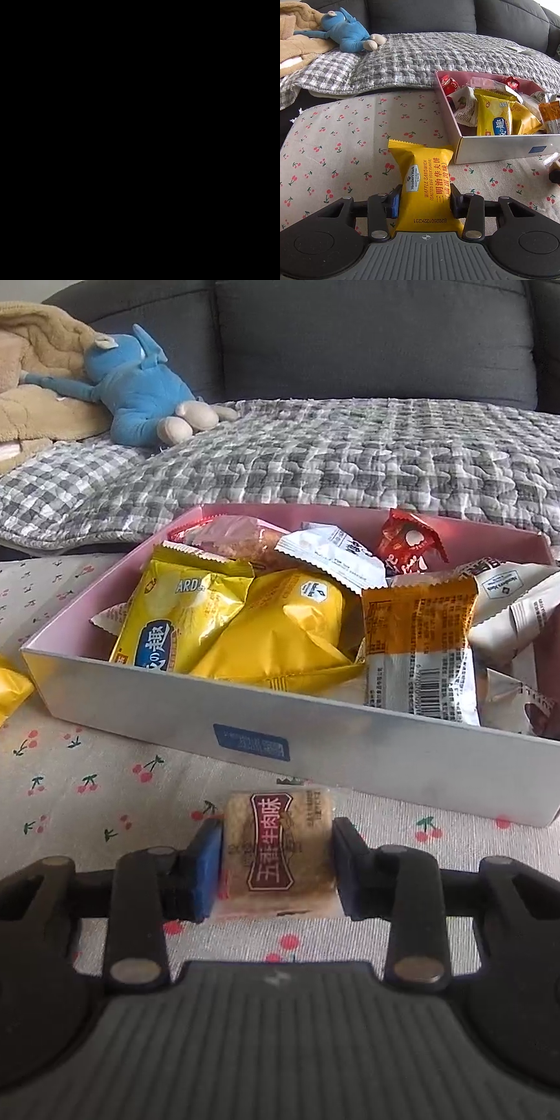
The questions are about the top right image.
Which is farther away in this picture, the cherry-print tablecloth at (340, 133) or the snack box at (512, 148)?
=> the cherry-print tablecloth
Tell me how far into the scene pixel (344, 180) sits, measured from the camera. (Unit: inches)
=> 7.3in
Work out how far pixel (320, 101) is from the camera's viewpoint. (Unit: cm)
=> 32.2cm
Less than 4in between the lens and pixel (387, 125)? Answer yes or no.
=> no
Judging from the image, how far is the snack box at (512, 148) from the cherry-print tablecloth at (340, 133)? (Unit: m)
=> 0.259m
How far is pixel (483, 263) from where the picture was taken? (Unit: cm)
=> 4.0cm
